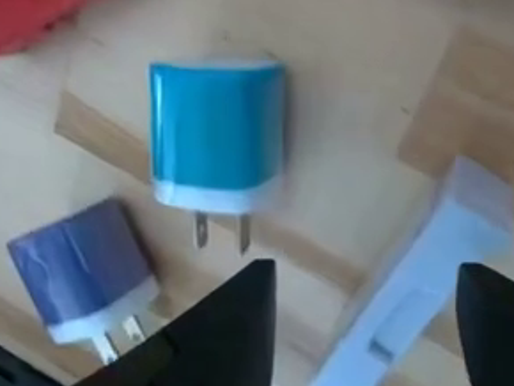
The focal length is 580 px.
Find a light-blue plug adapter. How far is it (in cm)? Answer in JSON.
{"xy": [211, 133], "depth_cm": 13.3}
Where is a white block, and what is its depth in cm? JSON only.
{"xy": [412, 291], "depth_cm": 12.3}
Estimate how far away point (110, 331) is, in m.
0.177
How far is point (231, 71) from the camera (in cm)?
13.0
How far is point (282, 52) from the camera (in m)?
0.151
